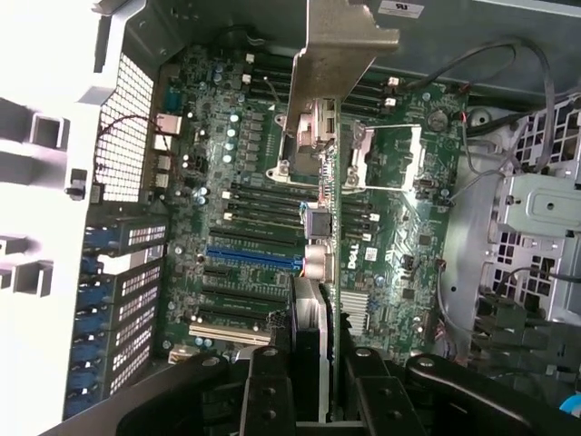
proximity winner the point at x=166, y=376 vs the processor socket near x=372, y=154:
the point at x=166, y=376
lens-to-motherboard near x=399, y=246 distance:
14.6 inches
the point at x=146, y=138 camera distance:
12.9 inches
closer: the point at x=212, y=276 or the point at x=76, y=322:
the point at x=76, y=322
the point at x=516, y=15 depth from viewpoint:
9.5 inches
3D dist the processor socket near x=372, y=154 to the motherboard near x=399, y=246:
3.9 inches
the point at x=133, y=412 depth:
3.2 inches
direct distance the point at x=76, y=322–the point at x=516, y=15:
14.2 inches
